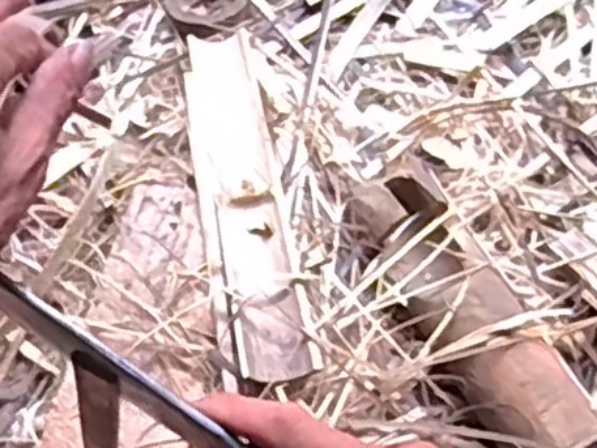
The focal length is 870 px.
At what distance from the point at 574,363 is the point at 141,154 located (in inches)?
18.06

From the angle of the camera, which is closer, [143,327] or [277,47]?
[143,327]

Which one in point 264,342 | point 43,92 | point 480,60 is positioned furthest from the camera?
point 480,60

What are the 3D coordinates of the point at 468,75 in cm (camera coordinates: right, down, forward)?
(17.5, -15.4, 90.2)

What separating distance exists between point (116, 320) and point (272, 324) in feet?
0.447

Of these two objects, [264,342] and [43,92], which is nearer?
[43,92]

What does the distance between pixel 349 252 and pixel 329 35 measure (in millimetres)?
269

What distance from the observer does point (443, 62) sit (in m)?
0.930

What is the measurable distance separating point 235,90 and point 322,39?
0.122 m

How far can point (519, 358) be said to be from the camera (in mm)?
726

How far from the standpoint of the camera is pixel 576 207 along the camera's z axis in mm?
844

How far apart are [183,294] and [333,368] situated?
0.148 m

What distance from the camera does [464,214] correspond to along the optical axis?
0.833m

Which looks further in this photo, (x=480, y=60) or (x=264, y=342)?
(x=480, y=60)

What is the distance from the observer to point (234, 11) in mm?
958

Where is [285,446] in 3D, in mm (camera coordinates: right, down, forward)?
(-5, 80, 315)

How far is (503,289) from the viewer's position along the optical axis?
77.6 cm

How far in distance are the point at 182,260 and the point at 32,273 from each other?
15.6 centimetres

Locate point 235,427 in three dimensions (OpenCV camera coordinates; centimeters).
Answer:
(-2.3, 7.5, 32.2)

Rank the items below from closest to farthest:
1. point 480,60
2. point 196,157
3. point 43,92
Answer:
1. point 43,92
2. point 196,157
3. point 480,60

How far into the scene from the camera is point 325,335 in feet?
2.479

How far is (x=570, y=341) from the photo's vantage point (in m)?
0.784

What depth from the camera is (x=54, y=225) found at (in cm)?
85.9
